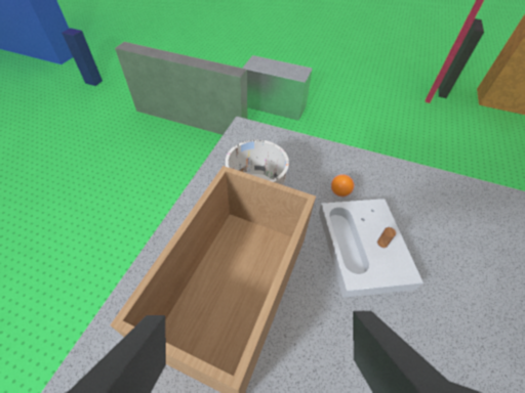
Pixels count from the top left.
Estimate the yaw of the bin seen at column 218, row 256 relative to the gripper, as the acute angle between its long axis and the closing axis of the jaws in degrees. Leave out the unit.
66
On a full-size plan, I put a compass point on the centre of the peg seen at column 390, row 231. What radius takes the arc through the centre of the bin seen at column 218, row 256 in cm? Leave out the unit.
17.3
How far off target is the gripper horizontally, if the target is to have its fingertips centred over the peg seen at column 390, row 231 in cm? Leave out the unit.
20.4
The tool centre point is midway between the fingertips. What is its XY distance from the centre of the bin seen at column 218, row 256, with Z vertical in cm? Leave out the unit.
10.2
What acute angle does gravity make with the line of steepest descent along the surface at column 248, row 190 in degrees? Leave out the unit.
0
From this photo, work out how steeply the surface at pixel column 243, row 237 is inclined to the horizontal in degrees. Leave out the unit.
0
